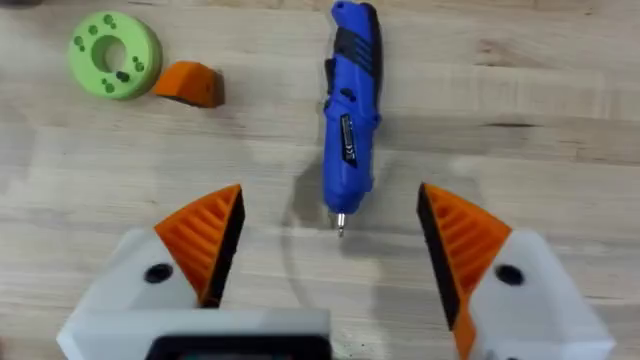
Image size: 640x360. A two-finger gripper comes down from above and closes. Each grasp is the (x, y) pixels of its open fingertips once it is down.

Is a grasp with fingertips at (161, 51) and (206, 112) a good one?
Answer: Yes

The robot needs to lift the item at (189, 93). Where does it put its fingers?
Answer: [[152, 115], [211, 50]]

